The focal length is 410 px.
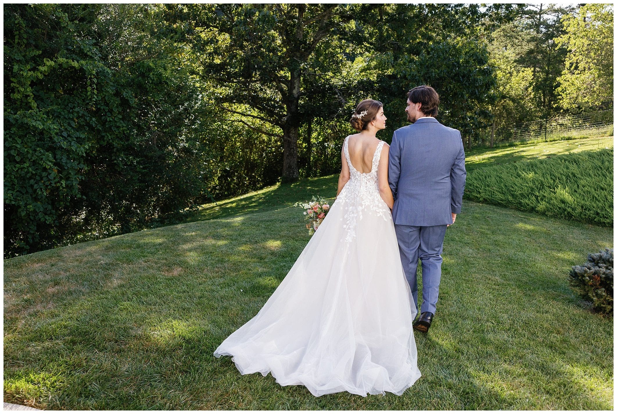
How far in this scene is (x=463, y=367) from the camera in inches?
126

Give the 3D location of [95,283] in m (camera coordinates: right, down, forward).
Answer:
(-2.59, 0.93, 4.99)

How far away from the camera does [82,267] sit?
563 centimetres

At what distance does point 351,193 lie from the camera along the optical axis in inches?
146

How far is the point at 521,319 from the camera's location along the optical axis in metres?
4.07

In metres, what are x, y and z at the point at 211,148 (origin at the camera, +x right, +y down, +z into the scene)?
(-3.75, -2.24, 15.86)

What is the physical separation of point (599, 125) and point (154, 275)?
25.0 metres

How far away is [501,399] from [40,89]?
8244mm

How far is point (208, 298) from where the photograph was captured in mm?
4516

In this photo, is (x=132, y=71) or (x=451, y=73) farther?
(x=451, y=73)

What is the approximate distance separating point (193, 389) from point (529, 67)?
35644 millimetres

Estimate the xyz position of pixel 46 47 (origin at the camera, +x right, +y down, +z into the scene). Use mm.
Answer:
(-4687, -2857, 7355)

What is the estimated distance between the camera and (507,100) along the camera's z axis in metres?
23.9

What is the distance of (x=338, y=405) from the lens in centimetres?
277

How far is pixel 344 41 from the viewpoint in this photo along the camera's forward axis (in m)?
14.3

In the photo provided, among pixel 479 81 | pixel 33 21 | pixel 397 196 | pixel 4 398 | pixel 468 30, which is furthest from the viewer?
pixel 468 30

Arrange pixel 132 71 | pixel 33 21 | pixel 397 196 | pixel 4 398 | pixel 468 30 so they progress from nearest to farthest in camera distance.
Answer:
pixel 4 398
pixel 397 196
pixel 33 21
pixel 132 71
pixel 468 30

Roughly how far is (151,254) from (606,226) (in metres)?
8.70

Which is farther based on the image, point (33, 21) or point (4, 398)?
point (33, 21)

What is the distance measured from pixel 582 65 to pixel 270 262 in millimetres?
20881

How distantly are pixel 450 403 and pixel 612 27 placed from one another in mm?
22129

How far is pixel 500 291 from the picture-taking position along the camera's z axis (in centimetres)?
486

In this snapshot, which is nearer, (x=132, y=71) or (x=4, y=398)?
(x=4, y=398)
